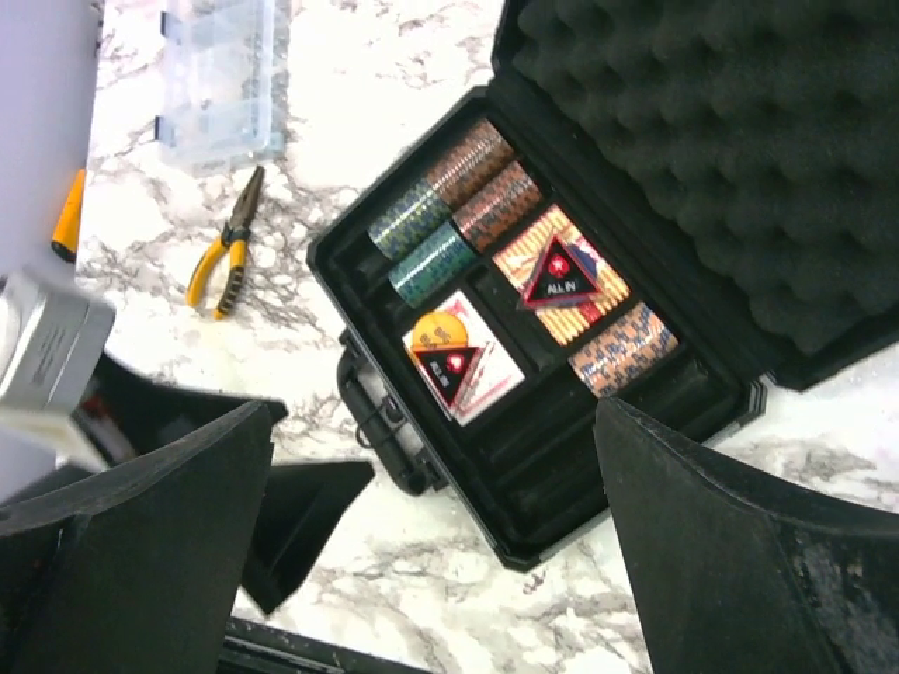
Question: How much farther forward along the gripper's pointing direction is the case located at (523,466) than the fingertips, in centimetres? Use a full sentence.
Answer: The approach-axis offset between the TCP and the case located at (523,466) is 11.6 cm.

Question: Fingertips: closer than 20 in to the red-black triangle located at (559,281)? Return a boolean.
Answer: true

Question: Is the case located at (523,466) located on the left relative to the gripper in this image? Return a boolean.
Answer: false

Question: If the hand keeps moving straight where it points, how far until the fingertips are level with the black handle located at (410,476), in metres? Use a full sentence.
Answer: The forward distance from the fingertips along the gripper's axis to the black handle located at (410,476) is 0.128 m.

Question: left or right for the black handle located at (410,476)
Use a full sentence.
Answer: The lateral correction needed for the black handle located at (410,476) is to the left.

